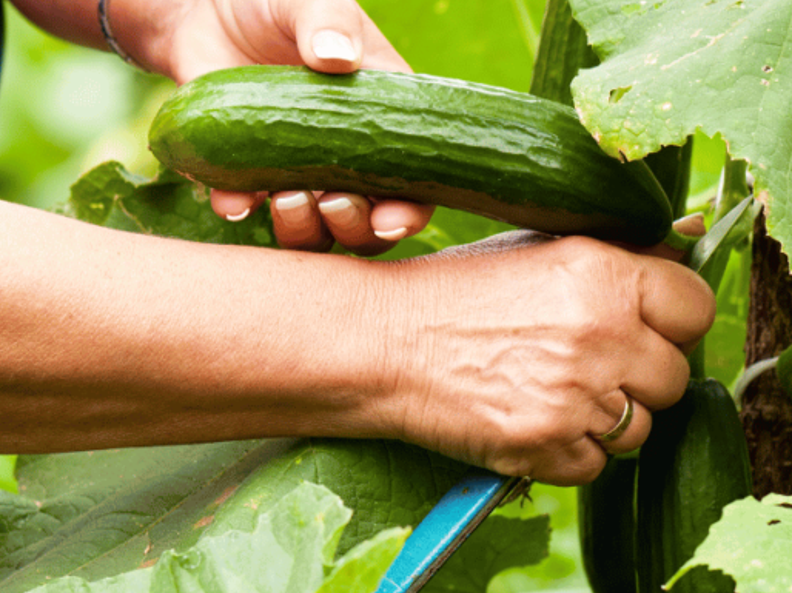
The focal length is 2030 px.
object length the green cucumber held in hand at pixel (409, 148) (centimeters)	15.9
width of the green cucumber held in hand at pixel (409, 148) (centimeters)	3.7
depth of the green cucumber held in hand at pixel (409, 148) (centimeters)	63.1
